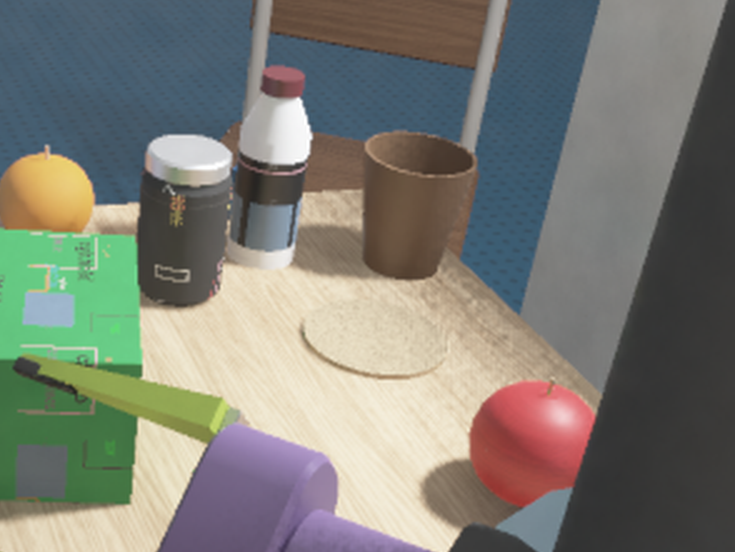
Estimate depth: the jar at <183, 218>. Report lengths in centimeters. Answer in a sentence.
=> In camera coordinates, the jar at <183, 218> has a depth of 83.6 cm.
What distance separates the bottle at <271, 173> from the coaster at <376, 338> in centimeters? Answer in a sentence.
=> The distance of the bottle at <271, 173> from the coaster at <376, 338> is about 14.1 cm.
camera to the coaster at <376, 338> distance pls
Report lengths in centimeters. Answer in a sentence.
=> The z-distance from the camera to the coaster at <376, 338> is 87.2 cm.
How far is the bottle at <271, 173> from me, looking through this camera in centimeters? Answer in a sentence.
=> The distance from the camera to the bottle at <271, 173> is 90.7 cm.
